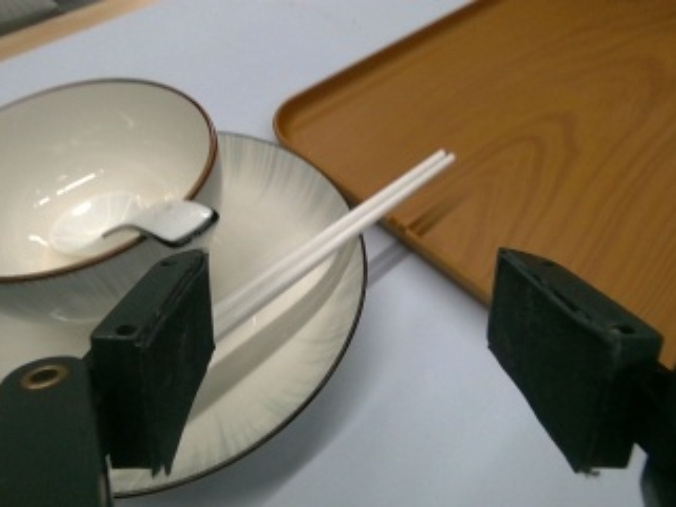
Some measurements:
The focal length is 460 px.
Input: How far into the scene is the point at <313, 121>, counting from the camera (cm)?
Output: 29.2 centimetres
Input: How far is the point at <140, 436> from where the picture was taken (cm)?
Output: 6.7 centimetres
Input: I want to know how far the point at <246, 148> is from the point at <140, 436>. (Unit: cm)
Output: 19.4 centimetres
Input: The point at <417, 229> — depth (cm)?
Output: 23.7 centimetres
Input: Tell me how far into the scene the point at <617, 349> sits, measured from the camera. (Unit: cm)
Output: 6.9 centimetres
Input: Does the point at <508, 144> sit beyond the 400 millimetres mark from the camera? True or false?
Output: false
